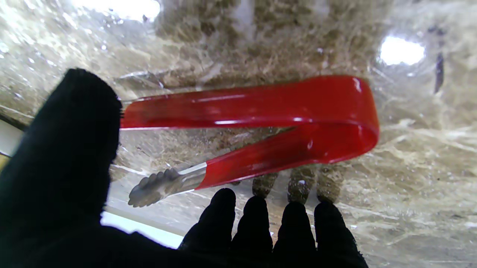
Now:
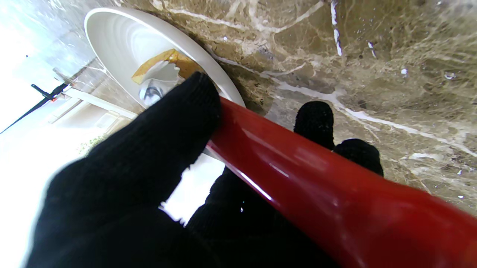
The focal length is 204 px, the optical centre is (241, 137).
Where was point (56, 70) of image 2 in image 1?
out of view
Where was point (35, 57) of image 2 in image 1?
out of view
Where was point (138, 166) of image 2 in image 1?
on the gripper
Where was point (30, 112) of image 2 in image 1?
out of view
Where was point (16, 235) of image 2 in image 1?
out of view
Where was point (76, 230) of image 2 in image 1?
on the gripper
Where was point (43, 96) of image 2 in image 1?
out of view
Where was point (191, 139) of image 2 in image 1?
on the gripper
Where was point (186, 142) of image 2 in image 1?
on the gripper
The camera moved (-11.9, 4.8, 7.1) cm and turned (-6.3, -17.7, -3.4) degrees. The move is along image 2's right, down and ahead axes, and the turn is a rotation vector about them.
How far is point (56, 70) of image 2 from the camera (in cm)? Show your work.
Same point in image 1: out of view, so can't triangulate
Estimated depth ≈ 66.6 cm
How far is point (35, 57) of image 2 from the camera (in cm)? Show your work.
Same point in image 1: out of view, so can't triangulate
Estimated depth ≈ 65.1 cm
